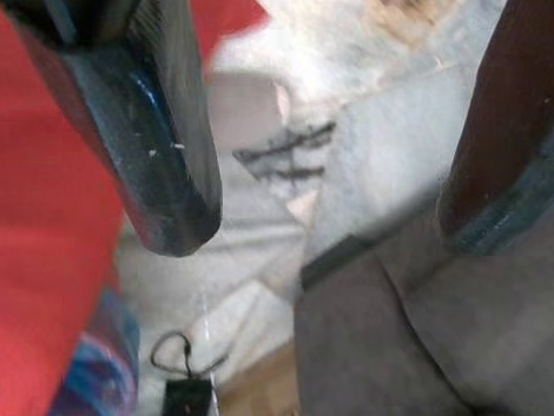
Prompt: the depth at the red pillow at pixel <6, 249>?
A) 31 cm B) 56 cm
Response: A

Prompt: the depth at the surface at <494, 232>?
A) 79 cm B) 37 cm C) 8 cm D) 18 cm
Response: C

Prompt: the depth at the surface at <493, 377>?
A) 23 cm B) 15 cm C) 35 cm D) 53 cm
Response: D

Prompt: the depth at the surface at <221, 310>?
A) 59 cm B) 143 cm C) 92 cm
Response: C

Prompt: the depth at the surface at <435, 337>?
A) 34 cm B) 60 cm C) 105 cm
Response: B

